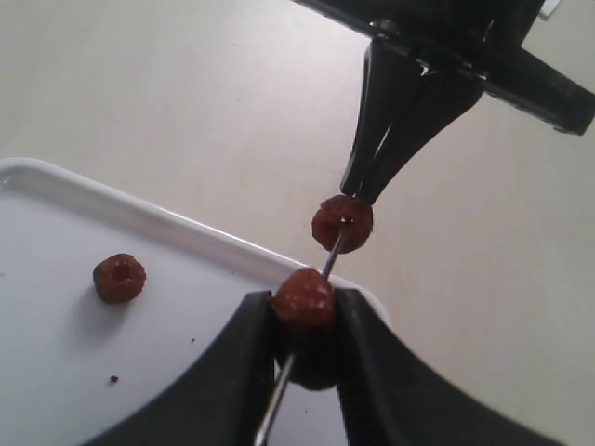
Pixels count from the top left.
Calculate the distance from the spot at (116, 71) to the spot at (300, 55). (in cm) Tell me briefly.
My estimate is 14.8 cm.
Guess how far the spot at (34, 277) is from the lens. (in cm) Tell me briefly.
About 24.2 cm from the camera.
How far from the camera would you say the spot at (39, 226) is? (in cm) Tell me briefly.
Its depth is about 25.4 cm.
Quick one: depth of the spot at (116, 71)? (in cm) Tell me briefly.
Approximately 31.9 cm.
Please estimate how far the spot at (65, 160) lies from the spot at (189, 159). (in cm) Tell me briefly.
Looks like 7.3 cm.
